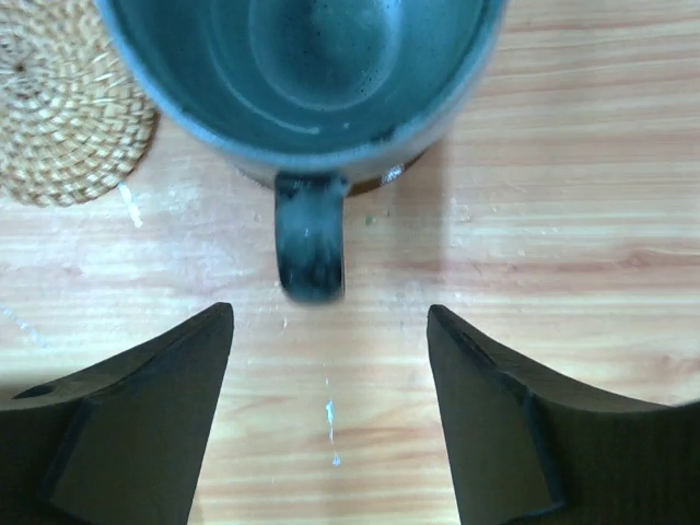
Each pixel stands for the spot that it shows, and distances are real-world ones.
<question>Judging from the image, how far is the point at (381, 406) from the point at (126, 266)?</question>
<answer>14.3 cm.</answer>
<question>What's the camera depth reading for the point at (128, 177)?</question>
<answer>18.5 cm.</answer>
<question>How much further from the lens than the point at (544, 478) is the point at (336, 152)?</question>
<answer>2.3 cm.</answer>
